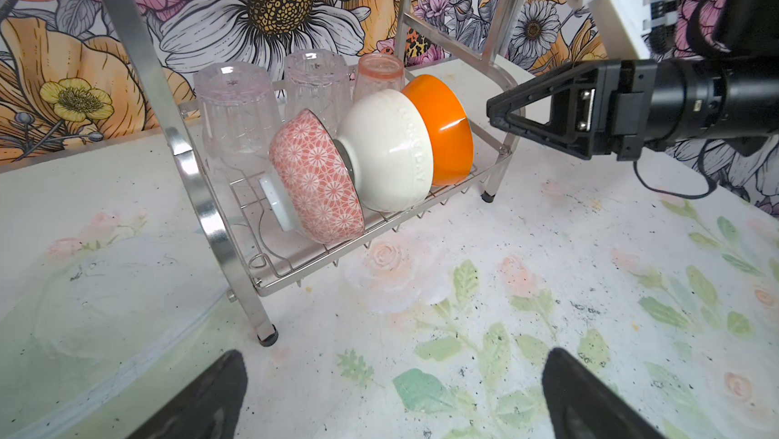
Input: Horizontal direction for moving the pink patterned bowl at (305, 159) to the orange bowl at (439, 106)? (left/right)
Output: Right
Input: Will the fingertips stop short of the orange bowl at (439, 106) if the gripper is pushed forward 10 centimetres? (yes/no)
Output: Yes
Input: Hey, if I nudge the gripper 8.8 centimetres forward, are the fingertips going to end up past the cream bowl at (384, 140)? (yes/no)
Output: No
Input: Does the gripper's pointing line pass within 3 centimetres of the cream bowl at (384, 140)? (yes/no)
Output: Yes
